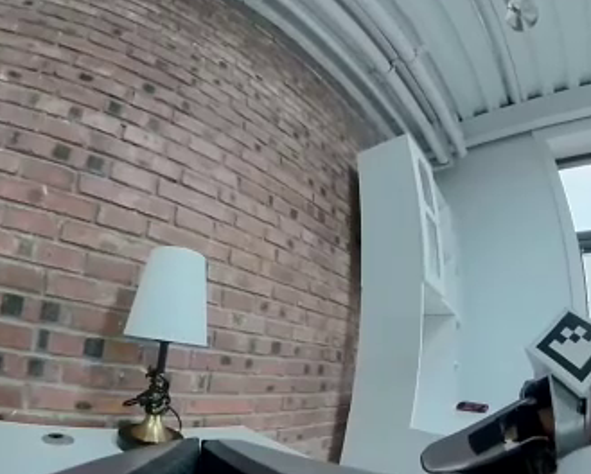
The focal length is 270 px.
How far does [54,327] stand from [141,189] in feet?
1.20

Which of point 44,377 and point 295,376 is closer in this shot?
point 44,377

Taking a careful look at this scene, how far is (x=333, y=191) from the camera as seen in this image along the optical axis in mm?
1228

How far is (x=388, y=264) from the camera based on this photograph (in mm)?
1084

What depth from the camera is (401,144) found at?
48.34 inches

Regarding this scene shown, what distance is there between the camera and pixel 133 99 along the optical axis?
0.61 meters

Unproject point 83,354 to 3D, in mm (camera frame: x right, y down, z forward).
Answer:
(-397, 214, 375)

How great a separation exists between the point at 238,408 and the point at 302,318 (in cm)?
37.2

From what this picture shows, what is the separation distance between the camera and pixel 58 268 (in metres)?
0.39

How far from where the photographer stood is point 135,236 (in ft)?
1.74

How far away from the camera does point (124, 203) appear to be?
0.53 meters

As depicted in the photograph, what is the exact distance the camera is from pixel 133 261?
1.681 feet

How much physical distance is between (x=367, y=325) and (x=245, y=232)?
1.968 ft

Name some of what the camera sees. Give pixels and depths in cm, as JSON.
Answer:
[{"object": "lamp", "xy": [166, 334], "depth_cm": 37.1}]

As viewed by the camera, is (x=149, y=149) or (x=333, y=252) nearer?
(x=149, y=149)

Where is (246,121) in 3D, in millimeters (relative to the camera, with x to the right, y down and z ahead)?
(-142, -391, 917)

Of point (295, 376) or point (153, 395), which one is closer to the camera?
point (153, 395)

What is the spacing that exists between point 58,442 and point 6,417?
0.452 feet
